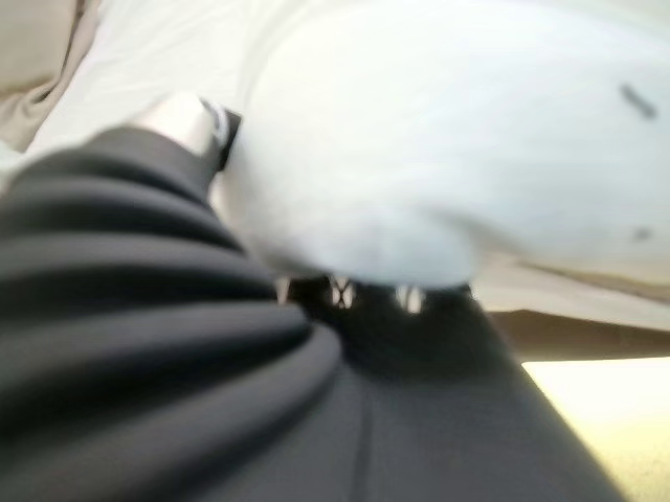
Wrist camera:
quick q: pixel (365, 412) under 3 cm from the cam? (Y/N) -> N.
